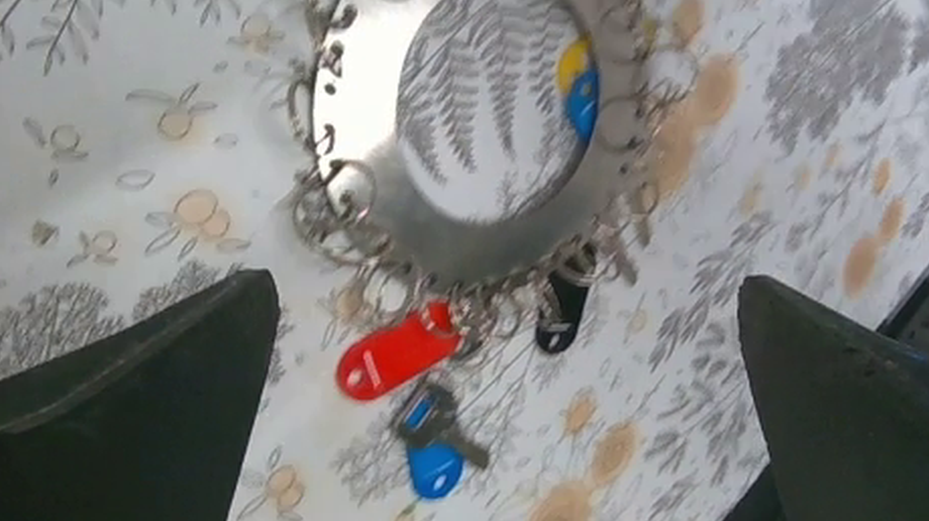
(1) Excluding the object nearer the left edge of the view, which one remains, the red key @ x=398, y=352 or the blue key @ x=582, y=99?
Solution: The blue key.
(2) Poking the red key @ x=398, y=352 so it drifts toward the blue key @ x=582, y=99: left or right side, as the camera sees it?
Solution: Left.
